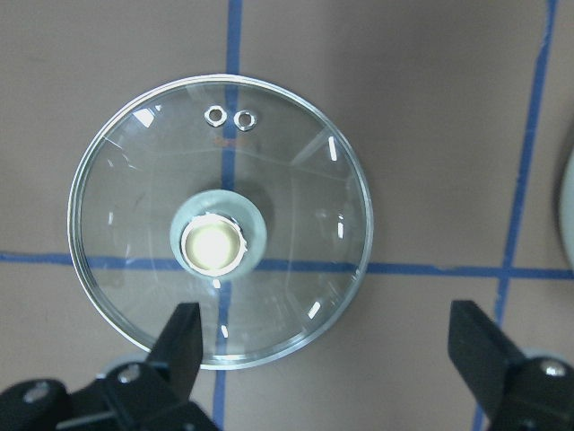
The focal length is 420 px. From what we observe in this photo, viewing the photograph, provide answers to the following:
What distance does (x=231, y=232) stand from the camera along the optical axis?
269mm

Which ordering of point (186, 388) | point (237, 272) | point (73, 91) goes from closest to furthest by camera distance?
point (186, 388) < point (237, 272) < point (73, 91)

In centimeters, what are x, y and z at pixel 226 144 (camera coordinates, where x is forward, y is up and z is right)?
(32.3, 5.4, -5.2)

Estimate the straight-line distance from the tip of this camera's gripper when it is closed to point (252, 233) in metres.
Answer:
0.138

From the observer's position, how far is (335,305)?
35.2 cm

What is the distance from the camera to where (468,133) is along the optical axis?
332mm

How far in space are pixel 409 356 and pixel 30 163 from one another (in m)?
0.344

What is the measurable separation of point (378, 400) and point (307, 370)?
70mm

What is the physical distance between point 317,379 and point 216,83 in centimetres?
25.8

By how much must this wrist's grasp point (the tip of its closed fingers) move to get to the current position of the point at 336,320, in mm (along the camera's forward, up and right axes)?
(196, -51, 24)

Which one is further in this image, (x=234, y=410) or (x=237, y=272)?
(x=234, y=410)

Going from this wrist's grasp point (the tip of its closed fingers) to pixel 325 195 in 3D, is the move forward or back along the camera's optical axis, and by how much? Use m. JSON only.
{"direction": "forward", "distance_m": 0.175}

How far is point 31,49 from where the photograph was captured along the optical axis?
0.302m

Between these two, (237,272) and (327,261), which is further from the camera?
(327,261)

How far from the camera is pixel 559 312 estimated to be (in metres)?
0.365

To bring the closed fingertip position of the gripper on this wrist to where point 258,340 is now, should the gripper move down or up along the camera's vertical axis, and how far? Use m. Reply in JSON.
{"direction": "down", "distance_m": 0.068}

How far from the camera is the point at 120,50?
30.6 cm

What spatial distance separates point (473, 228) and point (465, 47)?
14.3cm

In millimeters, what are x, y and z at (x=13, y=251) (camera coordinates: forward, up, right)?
(327, -30, -220)

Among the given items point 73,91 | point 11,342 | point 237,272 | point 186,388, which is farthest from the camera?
point 11,342

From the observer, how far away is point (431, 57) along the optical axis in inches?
12.59

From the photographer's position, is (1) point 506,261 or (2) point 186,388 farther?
(1) point 506,261

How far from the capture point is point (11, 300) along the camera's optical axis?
33.4 cm

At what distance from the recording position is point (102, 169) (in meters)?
0.320

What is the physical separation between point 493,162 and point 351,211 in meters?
0.121

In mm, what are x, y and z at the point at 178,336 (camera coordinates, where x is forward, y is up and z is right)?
(120, -35, -33)

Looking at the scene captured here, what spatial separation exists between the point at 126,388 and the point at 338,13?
294mm
